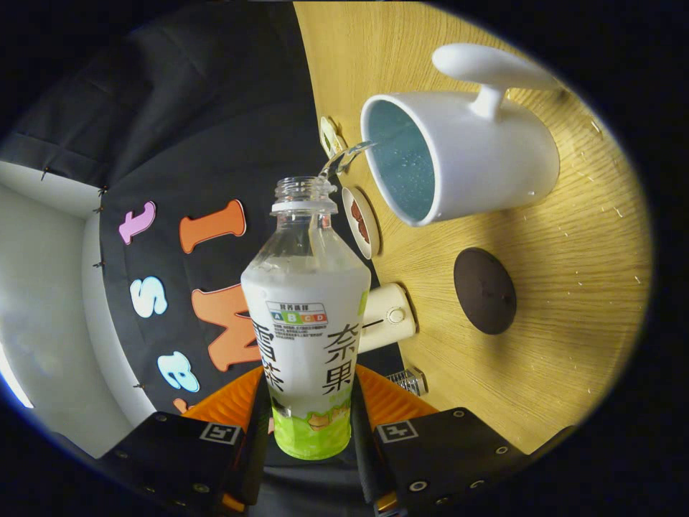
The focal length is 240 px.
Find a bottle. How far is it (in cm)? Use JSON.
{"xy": [308, 315], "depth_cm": 8.5}
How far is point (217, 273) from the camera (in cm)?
75.9
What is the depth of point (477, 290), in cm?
18.0
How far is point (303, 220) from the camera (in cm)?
9.6
